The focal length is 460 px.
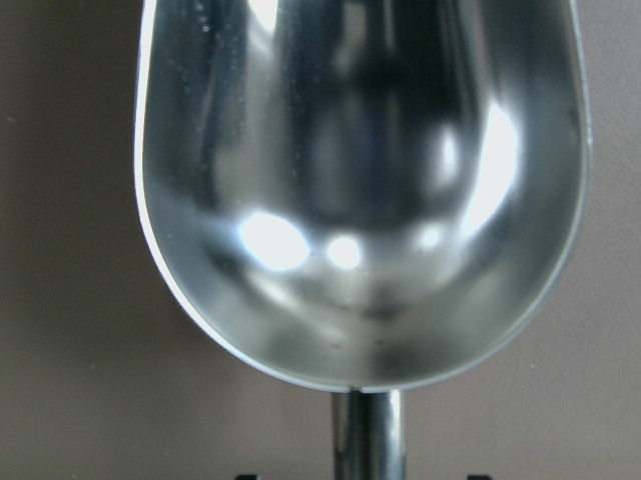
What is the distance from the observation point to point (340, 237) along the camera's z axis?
0.129 metres

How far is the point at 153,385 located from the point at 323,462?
6.7 cm

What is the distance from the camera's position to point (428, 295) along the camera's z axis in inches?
4.98

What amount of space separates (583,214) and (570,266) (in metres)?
0.025

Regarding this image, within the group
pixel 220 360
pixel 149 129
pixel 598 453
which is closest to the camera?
pixel 149 129

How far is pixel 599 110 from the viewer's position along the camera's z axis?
5.51 inches

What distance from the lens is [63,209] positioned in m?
0.135

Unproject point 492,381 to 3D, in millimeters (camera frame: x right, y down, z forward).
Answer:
(61, 51, 165)

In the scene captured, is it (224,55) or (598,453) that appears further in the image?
(598,453)

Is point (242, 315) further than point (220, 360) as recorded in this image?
No

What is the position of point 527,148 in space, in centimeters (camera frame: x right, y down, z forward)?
(5.8, -2.5, 13.0)

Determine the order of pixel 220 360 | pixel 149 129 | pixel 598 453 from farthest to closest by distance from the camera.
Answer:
1. pixel 598 453
2. pixel 220 360
3. pixel 149 129

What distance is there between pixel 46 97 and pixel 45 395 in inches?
3.76

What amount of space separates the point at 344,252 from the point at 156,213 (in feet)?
0.166

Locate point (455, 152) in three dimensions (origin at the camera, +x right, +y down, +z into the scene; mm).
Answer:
(37, -24, 128)

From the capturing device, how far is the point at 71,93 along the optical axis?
0.415 feet

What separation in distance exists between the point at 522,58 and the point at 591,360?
0.110m

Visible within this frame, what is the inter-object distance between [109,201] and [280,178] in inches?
2.05

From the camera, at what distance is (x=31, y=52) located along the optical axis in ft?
0.403

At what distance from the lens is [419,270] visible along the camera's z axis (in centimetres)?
12.8

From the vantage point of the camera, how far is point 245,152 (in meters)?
0.125

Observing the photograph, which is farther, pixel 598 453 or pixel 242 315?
pixel 598 453

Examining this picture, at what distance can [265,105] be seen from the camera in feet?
0.408
